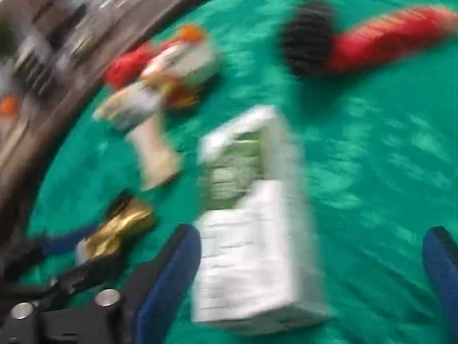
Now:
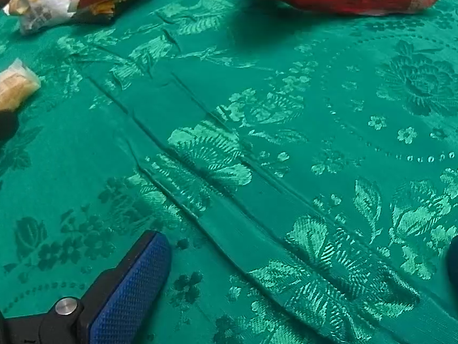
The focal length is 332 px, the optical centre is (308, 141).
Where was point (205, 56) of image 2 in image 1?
hidden
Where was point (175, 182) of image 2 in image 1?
hidden
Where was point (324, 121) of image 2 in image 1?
[372, 179]
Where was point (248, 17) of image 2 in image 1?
[306, 86]
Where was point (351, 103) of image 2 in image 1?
[393, 156]
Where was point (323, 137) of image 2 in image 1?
[371, 194]
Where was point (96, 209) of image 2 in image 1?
hidden
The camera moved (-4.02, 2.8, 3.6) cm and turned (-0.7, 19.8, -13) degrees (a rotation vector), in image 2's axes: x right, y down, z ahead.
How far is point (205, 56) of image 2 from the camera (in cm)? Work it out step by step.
In image 1: hidden, so can't triangulate
Estimated depth ≈ 18.2 cm
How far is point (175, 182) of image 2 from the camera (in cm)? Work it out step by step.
In image 1: hidden, so can't triangulate
Estimated depth ≈ 12.4 cm
